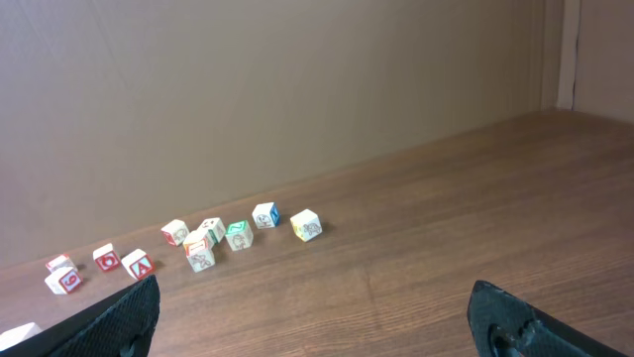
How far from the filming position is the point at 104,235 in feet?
2.125

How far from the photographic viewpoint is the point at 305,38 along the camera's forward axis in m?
0.545

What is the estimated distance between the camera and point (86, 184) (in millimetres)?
602

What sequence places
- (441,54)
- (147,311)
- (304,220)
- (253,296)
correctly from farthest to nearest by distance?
1. (441,54)
2. (304,220)
3. (253,296)
4. (147,311)

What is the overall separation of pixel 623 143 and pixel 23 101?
0.948 metres

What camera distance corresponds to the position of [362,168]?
0.628 meters

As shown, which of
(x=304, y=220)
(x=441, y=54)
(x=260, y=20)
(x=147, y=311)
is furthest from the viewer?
(x=441, y=54)

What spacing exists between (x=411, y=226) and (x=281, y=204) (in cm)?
24.2

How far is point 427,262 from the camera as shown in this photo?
36.0 centimetres

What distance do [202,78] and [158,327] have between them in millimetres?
389

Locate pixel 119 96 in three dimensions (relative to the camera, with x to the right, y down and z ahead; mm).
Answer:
(-334, -139, 548)

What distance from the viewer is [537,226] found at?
14.27 inches

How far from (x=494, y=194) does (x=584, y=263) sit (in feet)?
0.477

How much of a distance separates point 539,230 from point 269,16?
48.9cm

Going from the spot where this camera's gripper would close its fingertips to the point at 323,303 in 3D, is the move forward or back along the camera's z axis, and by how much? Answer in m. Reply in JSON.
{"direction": "forward", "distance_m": 0.250}

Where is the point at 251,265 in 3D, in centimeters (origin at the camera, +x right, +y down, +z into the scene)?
(-8.6, 12.0, 44.1)

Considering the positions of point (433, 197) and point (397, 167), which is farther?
point (397, 167)

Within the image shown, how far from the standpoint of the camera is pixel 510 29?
1.901ft

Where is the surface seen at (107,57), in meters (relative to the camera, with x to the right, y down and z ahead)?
(-0.338, -0.197, 0.521)

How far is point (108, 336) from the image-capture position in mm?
73

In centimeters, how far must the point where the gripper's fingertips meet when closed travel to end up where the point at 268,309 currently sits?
29.1

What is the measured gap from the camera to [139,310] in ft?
0.278

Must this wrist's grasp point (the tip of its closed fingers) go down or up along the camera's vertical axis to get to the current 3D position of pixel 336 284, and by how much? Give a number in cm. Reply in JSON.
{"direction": "down", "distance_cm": 8.7}

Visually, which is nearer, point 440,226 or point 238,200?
point 440,226

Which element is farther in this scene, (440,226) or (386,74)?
(386,74)

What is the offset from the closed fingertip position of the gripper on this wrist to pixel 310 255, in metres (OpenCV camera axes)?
(-0.004, 0.068, 0.332)

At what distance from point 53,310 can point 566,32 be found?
0.975 meters
